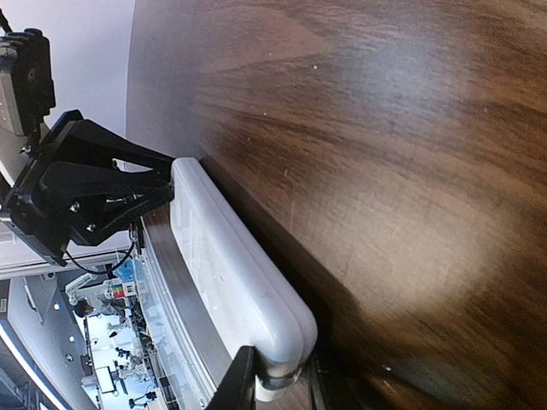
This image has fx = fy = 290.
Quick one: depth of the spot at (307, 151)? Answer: 8.6 cm, roughly.
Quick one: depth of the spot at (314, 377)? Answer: 7.6 cm, roughly.
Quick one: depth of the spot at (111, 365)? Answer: 267.0 cm, roughly.
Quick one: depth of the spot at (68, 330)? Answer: 317.8 cm, roughly.
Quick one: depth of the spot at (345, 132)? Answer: 7.2 cm, roughly.
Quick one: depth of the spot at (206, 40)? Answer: 14.2 cm, roughly.
